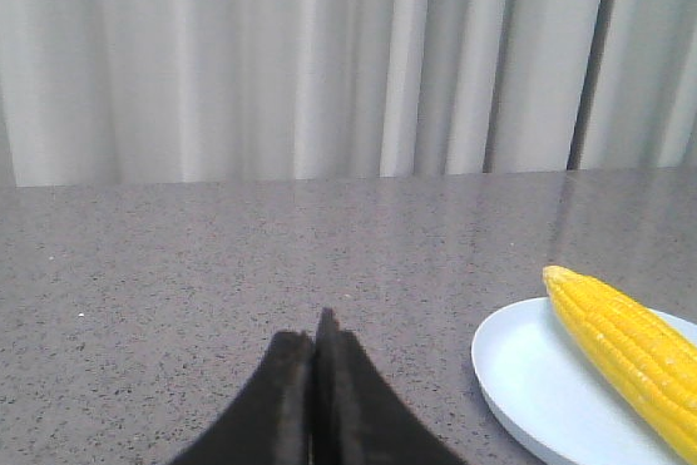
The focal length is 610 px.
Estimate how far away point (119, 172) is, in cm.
73.2
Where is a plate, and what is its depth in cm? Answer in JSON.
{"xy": [545, 394], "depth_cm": 37.9}
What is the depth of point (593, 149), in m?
0.804
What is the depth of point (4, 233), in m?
0.577
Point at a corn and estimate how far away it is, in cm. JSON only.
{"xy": [662, 375], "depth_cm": 33.8}
